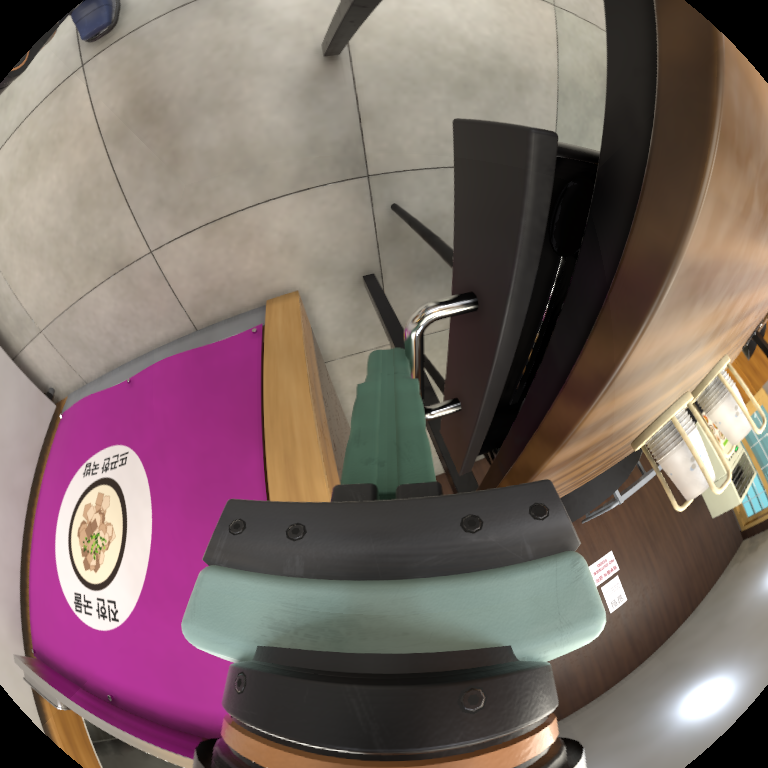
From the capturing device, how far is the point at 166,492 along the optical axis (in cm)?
44.6

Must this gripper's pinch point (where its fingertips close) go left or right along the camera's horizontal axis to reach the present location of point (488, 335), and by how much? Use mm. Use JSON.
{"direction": "right", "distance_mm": 47}

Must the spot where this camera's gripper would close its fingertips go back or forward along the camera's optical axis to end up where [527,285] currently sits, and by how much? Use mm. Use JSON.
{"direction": "back", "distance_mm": 66}

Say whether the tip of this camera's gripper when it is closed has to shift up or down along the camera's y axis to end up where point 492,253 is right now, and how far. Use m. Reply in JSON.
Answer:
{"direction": "up", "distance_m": 0.040}

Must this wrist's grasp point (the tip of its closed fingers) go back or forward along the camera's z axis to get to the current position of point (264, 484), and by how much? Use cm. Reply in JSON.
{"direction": "forward", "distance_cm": 29.0}

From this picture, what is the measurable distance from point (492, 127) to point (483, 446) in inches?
9.83

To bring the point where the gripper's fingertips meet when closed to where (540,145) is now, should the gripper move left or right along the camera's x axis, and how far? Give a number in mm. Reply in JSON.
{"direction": "right", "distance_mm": 44}

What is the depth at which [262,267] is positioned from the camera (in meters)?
0.709

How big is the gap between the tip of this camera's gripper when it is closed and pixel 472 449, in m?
0.100

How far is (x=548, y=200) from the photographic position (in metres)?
0.074

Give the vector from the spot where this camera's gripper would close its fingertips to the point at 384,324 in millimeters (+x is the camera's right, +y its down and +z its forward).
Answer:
(-2, -127, 511)

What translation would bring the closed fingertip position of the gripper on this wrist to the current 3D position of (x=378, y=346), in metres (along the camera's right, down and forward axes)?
(-0.023, -0.124, 0.894)

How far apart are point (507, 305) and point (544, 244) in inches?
2.82

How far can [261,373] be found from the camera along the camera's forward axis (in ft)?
2.077

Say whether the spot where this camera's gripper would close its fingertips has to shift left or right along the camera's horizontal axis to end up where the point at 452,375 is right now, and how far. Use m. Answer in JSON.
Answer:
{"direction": "right", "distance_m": 0.045}

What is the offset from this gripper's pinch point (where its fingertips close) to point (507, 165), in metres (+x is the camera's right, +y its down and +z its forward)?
(0.038, -0.060, -0.096)

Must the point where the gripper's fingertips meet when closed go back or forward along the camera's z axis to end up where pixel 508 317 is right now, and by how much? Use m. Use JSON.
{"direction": "back", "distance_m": 0.055}

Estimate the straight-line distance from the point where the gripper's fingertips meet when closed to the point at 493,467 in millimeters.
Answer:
156

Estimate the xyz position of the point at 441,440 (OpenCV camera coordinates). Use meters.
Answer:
(0.096, 0.094, 0.479)

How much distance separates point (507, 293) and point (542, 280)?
0.082m
